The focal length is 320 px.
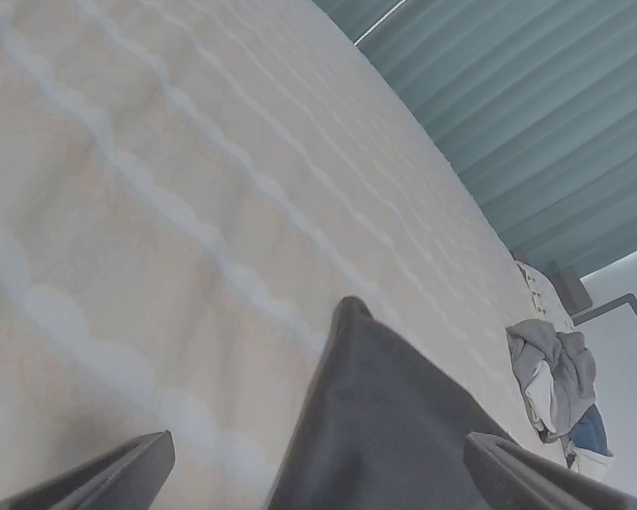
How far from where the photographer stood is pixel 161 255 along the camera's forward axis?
0.13 meters

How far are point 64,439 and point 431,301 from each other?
12.61 inches

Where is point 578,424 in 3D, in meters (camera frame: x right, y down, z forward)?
(0.609, 0.377, 0.547)

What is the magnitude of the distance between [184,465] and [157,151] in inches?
5.98

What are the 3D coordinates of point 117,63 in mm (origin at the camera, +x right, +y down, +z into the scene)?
(-124, -123, 165)

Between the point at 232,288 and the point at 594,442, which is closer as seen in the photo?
the point at 232,288

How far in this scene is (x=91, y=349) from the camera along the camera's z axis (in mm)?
92

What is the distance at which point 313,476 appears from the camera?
0.374ft

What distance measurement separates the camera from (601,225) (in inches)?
53.31

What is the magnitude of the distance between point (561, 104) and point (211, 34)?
1.57m

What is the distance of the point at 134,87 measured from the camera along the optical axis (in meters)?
0.17

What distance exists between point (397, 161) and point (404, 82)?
1.11m

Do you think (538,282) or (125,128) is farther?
(538,282)

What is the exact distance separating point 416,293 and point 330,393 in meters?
0.18

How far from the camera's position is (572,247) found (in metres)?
1.48

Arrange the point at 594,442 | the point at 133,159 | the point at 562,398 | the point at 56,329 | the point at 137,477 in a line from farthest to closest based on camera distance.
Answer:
the point at 594,442, the point at 562,398, the point at 133,159, the point at 56,329, the point at 137,477

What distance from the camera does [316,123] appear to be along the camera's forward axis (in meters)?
0.33

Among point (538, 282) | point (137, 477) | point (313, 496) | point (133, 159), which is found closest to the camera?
point (137, 477)

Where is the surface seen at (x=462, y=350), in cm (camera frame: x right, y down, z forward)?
(16.1, 10.4, 32.7)

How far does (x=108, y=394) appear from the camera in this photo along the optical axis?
0.291ft

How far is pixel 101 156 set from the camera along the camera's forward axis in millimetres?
131

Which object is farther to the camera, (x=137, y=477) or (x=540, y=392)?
(x=540, y=392)

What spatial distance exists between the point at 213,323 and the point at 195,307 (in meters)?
0.01
